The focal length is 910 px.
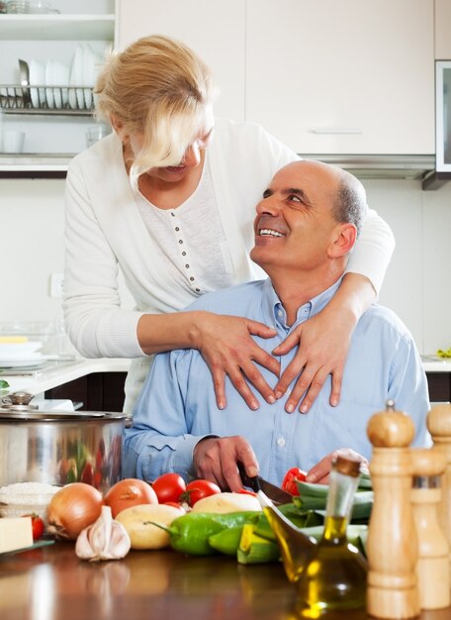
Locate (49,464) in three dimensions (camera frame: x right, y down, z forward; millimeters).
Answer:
(-206, 181, 1073)

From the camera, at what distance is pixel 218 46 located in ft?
11.4

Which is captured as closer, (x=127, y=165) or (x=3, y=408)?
(x=3, y=408)

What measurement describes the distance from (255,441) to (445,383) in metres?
1.63

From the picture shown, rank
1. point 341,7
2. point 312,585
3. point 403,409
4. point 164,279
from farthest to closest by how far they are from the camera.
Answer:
point 341,7
point 164,279
point 403,409
point 312,585

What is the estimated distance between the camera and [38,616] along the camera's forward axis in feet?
2.42

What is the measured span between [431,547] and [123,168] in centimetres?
147

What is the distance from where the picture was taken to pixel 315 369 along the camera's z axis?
1.66m

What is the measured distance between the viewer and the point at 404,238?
12.7ft

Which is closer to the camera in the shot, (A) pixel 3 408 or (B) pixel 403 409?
(A) pixel 3 408

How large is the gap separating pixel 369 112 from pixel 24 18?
1.42 metres

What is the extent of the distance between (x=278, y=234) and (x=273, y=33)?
191cm

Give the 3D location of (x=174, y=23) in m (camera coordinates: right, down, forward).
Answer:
(-0.19, -1.09, 3.49)

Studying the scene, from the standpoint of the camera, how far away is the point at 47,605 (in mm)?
767

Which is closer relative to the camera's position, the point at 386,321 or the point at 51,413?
the point at 51,413

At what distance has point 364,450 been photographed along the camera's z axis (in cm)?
171

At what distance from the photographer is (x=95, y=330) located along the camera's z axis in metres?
1.87

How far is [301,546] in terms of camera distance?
0.81 m

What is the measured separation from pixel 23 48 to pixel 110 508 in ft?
10.8

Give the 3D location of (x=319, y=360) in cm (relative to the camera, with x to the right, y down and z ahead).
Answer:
(17, 9, 166)

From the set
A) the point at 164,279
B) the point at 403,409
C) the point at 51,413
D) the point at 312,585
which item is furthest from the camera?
the point at 164,279

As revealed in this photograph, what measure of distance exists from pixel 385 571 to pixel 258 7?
3.08 meters

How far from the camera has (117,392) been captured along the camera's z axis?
3281 millimetres
